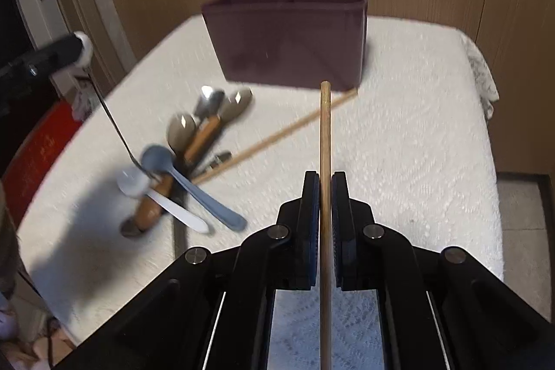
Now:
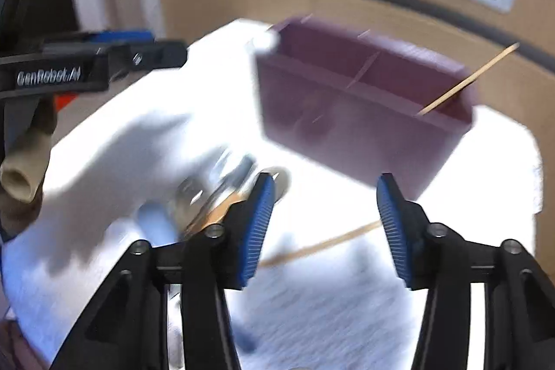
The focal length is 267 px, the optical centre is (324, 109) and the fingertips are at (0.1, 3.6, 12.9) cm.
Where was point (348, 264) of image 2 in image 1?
[308, 139]
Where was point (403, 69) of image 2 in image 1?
out of view
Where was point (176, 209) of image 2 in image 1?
[170, 137]
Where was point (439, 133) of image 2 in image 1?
[344, 15]
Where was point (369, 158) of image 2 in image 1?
[310, 67]
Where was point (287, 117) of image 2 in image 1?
[240, 57]
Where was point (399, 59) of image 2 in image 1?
out of view
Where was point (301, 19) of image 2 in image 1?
out of view
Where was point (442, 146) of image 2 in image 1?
[351, 27]
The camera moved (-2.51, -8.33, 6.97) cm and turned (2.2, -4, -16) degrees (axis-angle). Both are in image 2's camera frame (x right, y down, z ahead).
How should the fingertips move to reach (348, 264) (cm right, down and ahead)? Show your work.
Match in image 1: (308, 139)
Lens distortion: too large to triangulate
Depth by eye: about 18.1 cm
Right of the camera: about 1.9 cm
Down from the camera: about 12.0 cm
From the fingertips = (right, down, depth) - fingertips = (1.9, 12.0, 18.1) - (0.1, 3.6, 12.9) = (1.8, 8.4, 5.2) cm
Between the fingers? no
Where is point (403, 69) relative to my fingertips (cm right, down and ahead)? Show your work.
Match in image 1: out of view, so can't triangulate
Depth by eye: about 23.3 cm
Right of the camera: about 7.2 cm
Down from the camera: about -3.6 cm
From the fingertips = (right, down, depth) - fingertips = (7.2, -3.6, 23.3) - (0.1, 3.6, 12.9) = (7.1, -7.2, 10.4) cm
Between the fingers? no
